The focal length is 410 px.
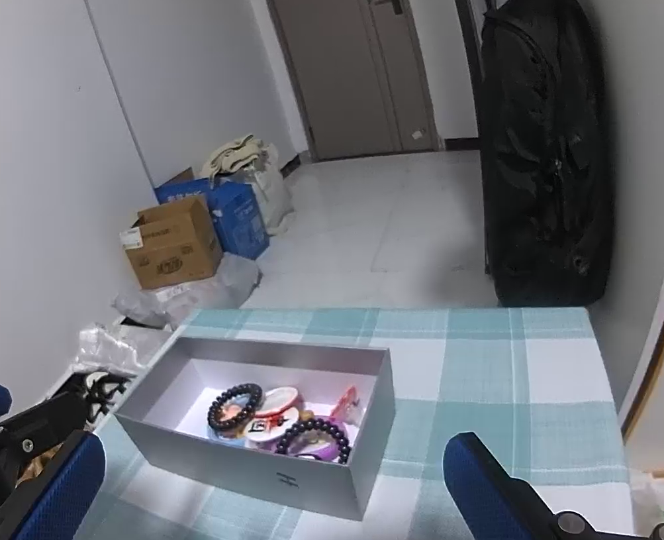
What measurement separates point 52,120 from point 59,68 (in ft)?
0.625

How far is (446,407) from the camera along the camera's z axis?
289mm

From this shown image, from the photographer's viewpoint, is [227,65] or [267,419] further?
[227,65]

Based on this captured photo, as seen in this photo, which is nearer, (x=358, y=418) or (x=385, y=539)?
(x=385, y=539)

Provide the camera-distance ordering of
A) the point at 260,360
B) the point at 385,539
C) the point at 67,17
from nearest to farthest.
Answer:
1. the point at 385,539
2. the point at 260,360
3. the point at 67,17

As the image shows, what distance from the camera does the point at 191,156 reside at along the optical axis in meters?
1.639

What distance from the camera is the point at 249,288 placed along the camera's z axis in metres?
1.333

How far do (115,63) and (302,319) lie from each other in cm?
133.1

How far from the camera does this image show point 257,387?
306 mm

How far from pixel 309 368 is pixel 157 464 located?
144 mm

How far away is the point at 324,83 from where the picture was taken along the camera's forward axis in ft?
8.017

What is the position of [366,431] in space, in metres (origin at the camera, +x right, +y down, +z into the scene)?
(0.021, 0.090, 0.218)

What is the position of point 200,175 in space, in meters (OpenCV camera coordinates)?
(-0.524, -0.394, 1.581)

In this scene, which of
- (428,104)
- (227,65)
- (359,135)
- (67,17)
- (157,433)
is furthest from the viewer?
(359,135)

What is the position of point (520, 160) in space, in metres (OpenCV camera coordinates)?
(0.224, -0.132, 0.435)

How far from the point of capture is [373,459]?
237mm

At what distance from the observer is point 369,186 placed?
2092 mm

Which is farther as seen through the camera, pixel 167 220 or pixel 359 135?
pixel 359 135

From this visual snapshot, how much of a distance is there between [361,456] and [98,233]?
1.231 metres

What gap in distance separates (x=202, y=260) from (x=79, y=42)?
2.906 feet

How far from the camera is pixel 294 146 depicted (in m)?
2.684

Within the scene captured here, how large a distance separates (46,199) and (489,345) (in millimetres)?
1175

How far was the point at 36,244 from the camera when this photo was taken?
926mm
